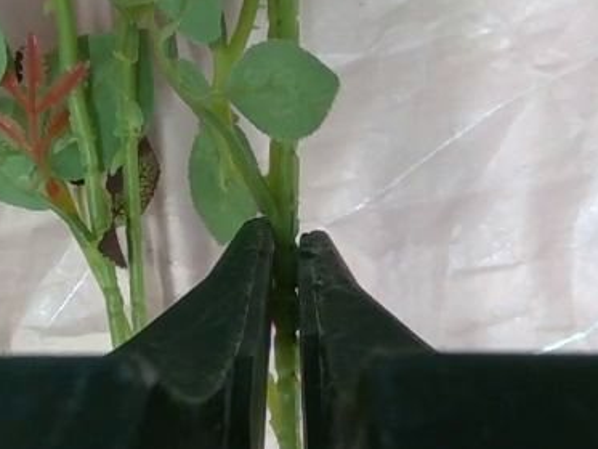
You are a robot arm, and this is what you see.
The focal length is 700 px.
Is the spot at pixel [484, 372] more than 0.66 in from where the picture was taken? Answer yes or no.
Yes

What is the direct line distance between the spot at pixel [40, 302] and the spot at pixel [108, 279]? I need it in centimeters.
3.2 cm

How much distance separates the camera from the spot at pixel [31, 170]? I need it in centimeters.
16.1 cm

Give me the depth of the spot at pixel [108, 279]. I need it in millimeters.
184 mm

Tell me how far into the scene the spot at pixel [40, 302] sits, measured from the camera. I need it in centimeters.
20.2 cm

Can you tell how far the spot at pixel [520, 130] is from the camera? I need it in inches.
7.8 in

